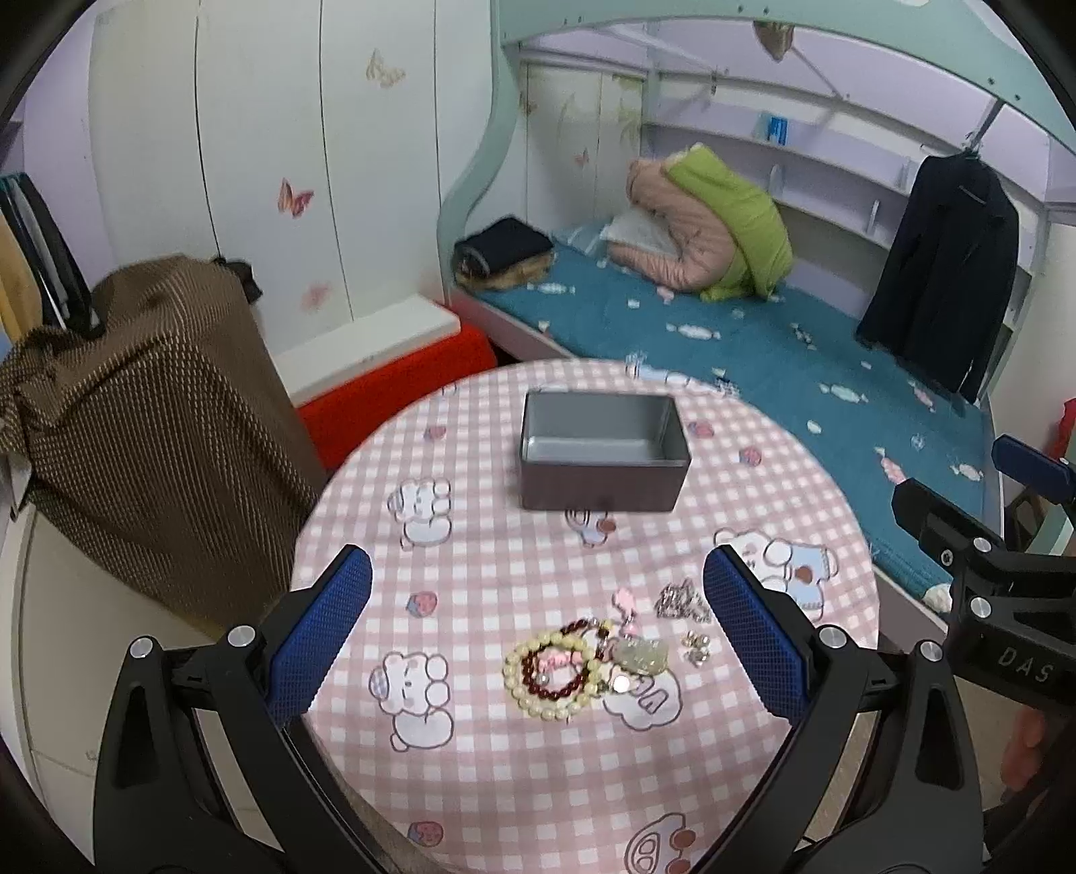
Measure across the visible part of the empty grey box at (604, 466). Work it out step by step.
Actual size ≈ 11.4 cm
Edge pixels: (604, 510), (606, 393)
Size in pixels = √((606 - 604)² + (510 - 393)²) = 117 px
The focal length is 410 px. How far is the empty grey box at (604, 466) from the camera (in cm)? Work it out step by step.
Depth = focal length × actual size / size in pixels = 410 × 11.4 / 117 = 39.9 cm
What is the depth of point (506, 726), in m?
0.235
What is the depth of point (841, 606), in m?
0.278
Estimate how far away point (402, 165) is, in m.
1.128
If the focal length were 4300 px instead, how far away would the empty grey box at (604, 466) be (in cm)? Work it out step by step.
Depth = focal length × actual size / size in pixels = 4300 × 11.4 / 117 = 419.0 cm
